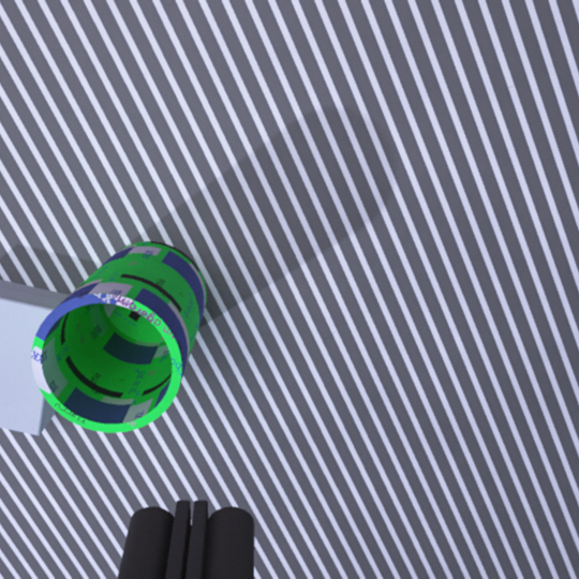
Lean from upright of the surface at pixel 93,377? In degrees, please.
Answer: 0
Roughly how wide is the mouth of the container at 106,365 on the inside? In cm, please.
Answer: 5.6
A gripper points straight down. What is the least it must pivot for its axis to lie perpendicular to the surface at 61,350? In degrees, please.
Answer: 90
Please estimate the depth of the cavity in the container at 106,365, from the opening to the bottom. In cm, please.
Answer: 9.6
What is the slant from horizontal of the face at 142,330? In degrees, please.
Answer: 0
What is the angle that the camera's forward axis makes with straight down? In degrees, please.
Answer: 17
